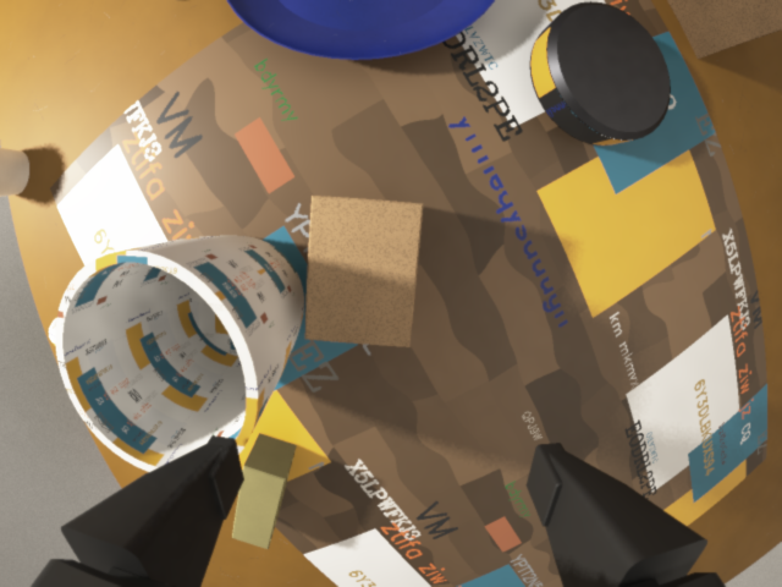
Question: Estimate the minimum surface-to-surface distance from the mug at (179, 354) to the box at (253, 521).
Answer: About 1.9 inches

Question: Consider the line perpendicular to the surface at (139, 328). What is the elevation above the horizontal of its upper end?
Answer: About 2 deg

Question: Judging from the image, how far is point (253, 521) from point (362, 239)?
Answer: About 7.6 inches

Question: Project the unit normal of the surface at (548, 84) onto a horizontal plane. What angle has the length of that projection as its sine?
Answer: About 89 deg

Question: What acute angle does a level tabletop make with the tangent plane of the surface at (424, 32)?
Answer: About 32 deg

